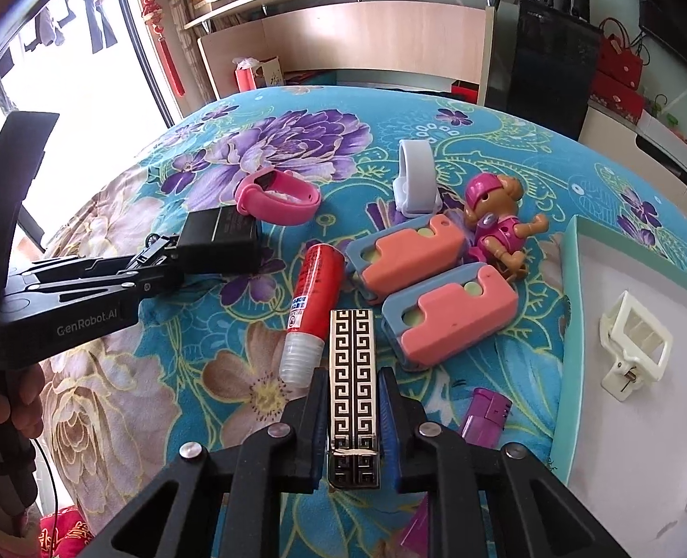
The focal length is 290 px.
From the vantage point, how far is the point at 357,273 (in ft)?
0.50

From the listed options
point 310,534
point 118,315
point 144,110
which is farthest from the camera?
point 144,110

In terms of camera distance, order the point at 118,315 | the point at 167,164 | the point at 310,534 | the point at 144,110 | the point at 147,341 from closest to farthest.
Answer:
the point at 310,534 → the point at 118,315 → the point at 147,341 → the point at 167,164 → the point at 144,110

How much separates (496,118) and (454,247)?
0.821ft

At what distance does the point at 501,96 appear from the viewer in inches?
36.83

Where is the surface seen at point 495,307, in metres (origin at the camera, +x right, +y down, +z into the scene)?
(0.075, 0.013, 0.127)

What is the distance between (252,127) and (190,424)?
0.34 metres

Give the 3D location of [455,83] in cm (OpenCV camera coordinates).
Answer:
(54.3, -98.6, 109.9)

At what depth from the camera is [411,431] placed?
2.88 inches

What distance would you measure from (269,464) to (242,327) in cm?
10.5

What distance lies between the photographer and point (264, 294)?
167mm

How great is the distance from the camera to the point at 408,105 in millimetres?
305

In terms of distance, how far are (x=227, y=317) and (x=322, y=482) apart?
0.348ft

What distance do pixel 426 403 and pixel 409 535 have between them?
0.06 meters

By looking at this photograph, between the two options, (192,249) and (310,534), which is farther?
(192,249)

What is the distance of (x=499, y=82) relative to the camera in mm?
933

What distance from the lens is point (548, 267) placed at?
0.16m

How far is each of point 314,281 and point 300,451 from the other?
0.299ft

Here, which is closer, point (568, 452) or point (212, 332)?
point (568, 452)

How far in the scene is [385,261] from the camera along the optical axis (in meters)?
0.15

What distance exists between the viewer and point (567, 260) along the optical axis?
142mm

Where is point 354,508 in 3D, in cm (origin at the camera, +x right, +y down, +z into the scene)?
(0.4, 9.9, 9.5)

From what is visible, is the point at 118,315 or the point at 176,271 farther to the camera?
the point at 176,271
